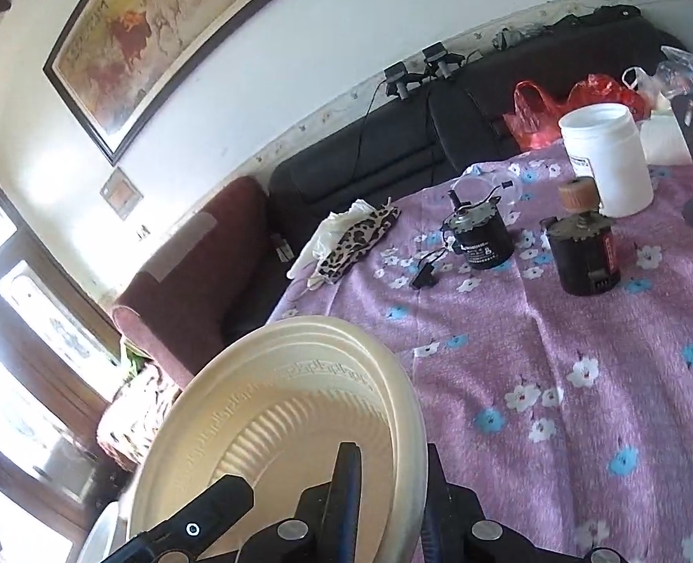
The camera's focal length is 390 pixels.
More than 0.3 m between the camera and the spot at pixel (601, 472)?
Nope.
is the spot at pixel (643, 345) closer than 0.5 m to the camera
Yep.
Depth of the spot at pixel (62, 385) from the viewer (meters)? Leave out the unit.
2.472
the camera and the spot at pixel (590, 62) less than 2 m apart?
Yep.
Distance of the spot at pixel (91, 199) from camera < 5 m?
Yep.
